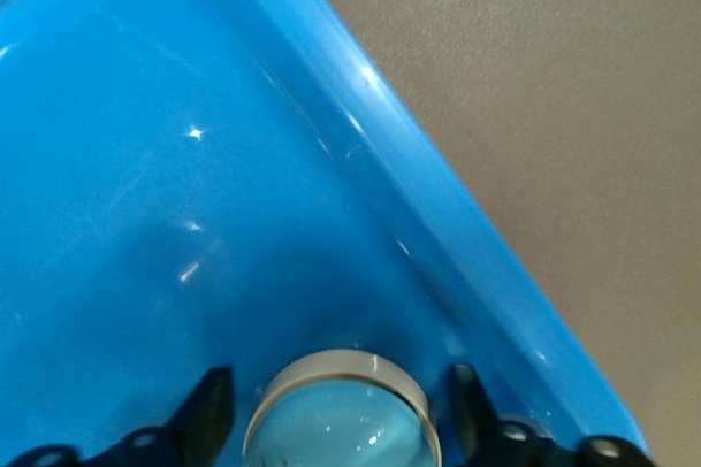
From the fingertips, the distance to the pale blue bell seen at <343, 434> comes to 4.4 centimeters.
